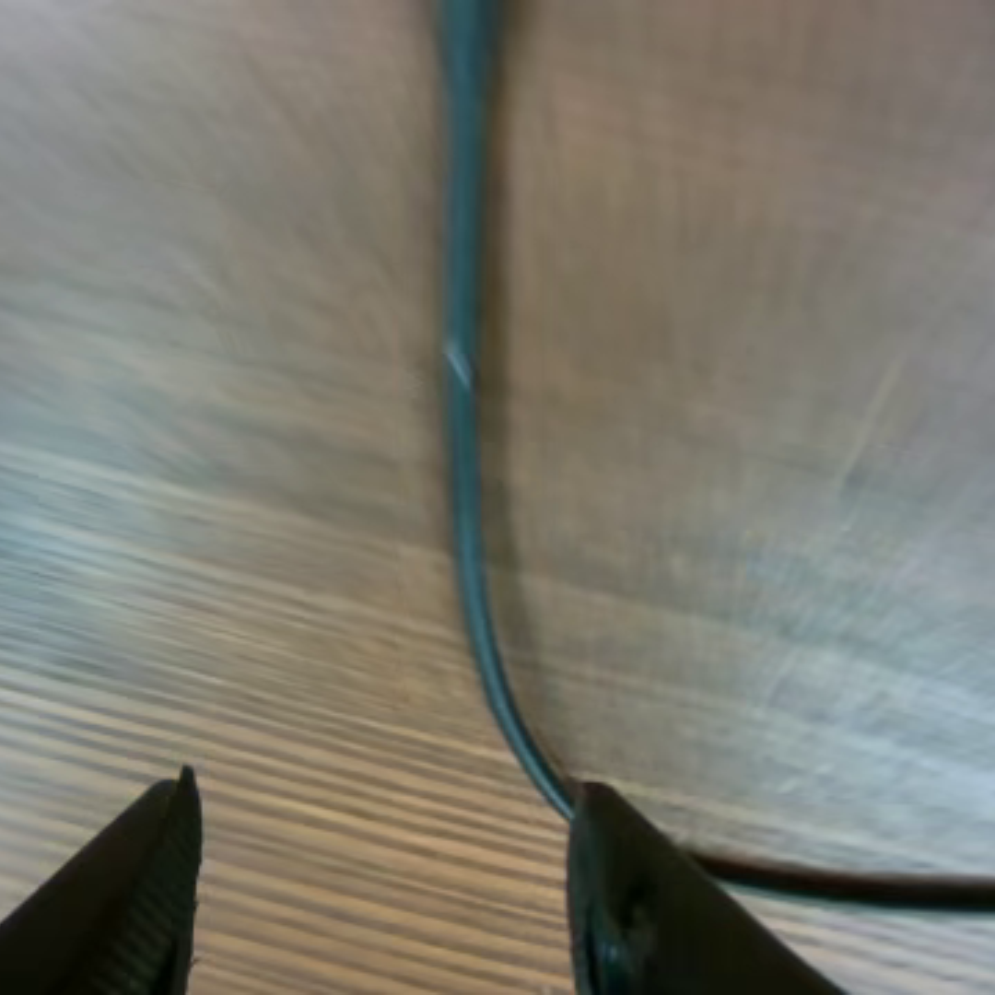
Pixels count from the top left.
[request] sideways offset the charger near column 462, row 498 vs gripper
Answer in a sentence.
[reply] My estimate is 0.4 inches to the right.
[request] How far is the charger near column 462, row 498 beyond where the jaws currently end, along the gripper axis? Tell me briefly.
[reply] Roughly 1.5 inches.
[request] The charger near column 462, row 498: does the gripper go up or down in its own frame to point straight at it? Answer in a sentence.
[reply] Shift up.
